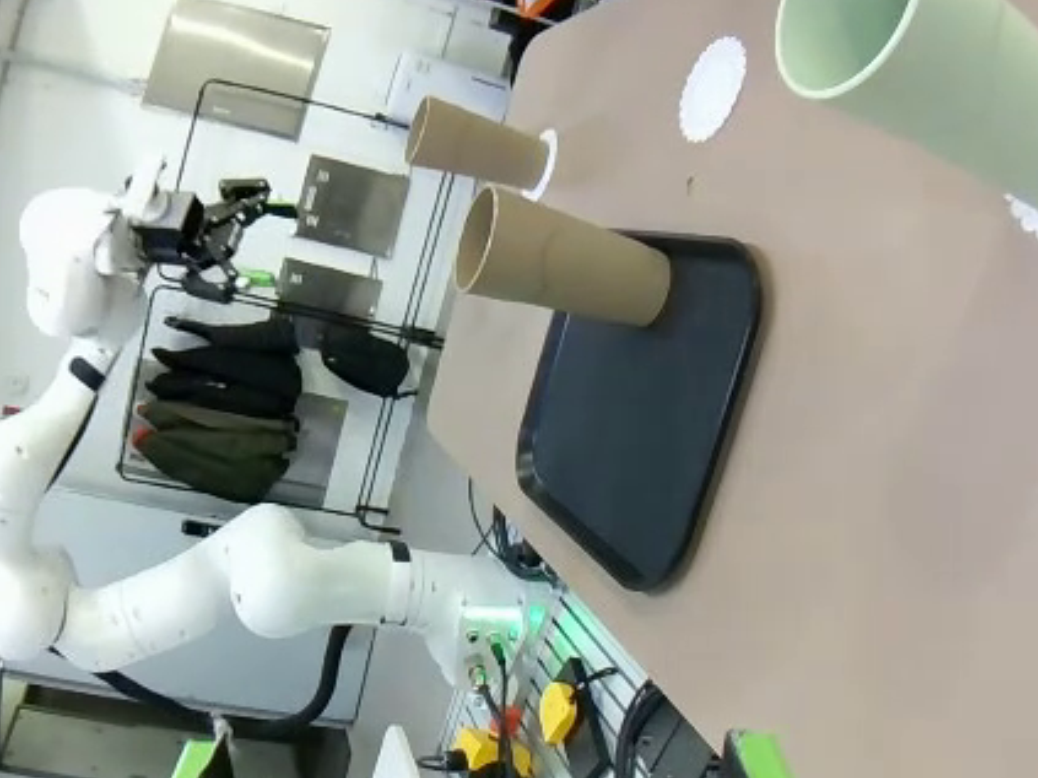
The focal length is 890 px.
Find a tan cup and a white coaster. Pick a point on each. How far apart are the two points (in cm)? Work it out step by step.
Tan cup: at (526, 251), depth ≈ 62.6 cm
White coaster: at (710, 92), depth ≈ 65.6 cm
Offset in the image plane ≈ 22.2 cm
Depth offset = 65.6 - 62.6 = 3.0 cm
Straight-line distance = √(offset in the image plane² + depth offset²) = √(22.2² + 3.0²) = 22.4 cm
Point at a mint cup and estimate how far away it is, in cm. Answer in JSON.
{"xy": [911, 60], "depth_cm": 24.8}
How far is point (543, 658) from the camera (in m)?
1.11
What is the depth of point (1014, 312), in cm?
36.0
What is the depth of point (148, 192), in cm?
85.7
